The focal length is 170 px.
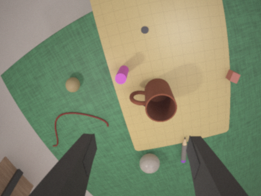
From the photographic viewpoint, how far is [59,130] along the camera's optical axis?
52.4 centimetres

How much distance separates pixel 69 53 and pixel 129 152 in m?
0.36

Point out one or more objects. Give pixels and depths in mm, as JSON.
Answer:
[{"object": "coin", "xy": [144, 29], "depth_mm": 375}, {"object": "cube", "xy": [233, 76], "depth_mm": 380}, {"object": "mug", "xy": [158, 104], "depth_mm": 438}, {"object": "marker", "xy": [183, 150], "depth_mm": 506}, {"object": "cylinder", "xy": [122, 74], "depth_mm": 356}, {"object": "ball", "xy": [72, 84], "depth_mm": 409}]

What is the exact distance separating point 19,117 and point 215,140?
5.566 ft

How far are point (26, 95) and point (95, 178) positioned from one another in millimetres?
416

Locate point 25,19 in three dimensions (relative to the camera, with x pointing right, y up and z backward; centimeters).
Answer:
(-83.5, 60.5, -103.6)

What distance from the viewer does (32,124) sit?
1.724 ft

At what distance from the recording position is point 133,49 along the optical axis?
400 millimetres

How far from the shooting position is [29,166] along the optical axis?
1767 mm

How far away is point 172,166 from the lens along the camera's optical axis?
56.3cm

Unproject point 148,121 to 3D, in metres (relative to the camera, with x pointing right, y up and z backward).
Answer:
(0.053, -0.068, -0.484)

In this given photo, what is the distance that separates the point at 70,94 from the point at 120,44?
202 millimetres

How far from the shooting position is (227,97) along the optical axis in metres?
0.43

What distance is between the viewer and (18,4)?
3.216 ft

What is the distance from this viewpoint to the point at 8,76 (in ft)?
1.49
